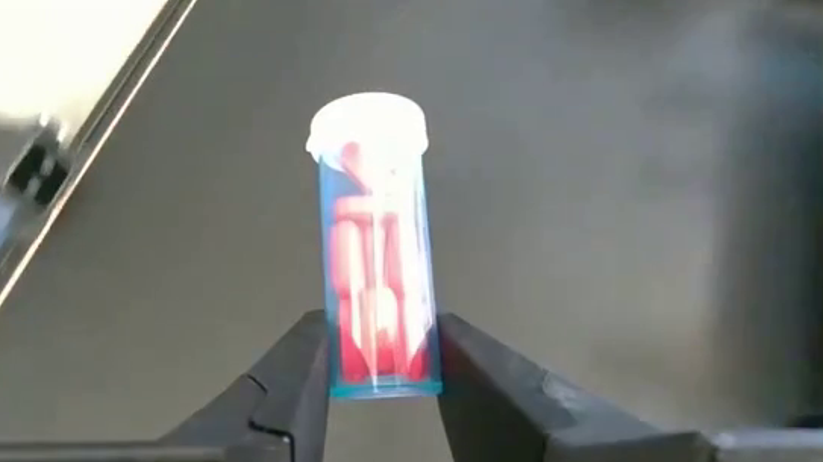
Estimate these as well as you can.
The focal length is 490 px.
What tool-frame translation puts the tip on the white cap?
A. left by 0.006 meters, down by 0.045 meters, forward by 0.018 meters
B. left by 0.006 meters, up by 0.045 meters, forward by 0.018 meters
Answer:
B.
